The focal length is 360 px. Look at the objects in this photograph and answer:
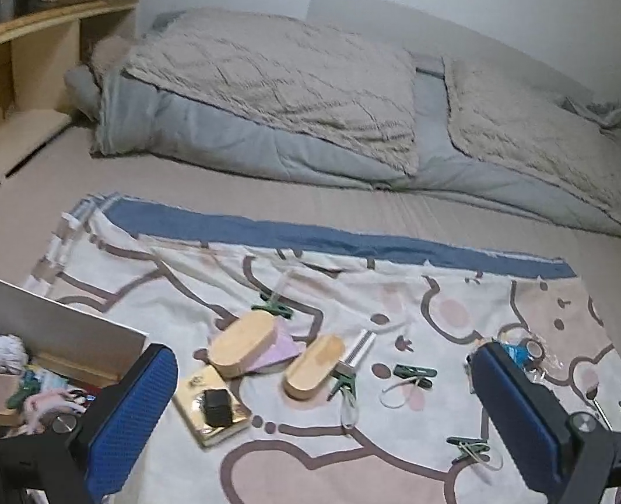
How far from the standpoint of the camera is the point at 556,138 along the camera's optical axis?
0.827 m

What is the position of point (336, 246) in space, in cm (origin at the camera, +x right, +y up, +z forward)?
(4.1, 0.8, 56.1)

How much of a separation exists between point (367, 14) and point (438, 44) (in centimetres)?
25.4

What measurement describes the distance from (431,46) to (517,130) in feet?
1.367

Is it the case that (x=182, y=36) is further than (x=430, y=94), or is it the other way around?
(x=430, y=94)

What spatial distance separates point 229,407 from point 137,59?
0.702m

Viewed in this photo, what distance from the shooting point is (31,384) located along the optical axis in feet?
0.830

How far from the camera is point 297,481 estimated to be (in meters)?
0.294

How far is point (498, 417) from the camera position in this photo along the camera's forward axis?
0.277 ft

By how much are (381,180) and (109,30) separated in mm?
1028

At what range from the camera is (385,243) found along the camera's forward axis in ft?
1.920

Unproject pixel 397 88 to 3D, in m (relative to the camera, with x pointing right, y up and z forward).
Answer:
(0.217, 0.409, 0.813)

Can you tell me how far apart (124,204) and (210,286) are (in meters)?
0.237

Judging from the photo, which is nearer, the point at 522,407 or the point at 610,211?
the point at 522,407

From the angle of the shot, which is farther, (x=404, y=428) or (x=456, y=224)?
(x=456, y=224)

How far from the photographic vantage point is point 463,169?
80.7 centimetres

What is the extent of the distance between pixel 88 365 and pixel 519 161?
100.1cm

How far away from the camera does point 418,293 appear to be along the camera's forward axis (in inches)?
20.09

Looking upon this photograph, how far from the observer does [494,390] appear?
0.089 metres

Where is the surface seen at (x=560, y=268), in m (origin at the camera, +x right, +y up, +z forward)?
(0.546, -0.040, 0.647)

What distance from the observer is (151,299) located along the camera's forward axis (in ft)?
1.404

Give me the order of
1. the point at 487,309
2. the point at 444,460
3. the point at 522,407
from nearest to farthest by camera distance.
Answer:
1. the point at 522,407
2. the point at 444,460
3. the point at 487,309

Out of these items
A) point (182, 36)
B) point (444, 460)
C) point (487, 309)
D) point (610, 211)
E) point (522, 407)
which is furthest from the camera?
point (610, 211)
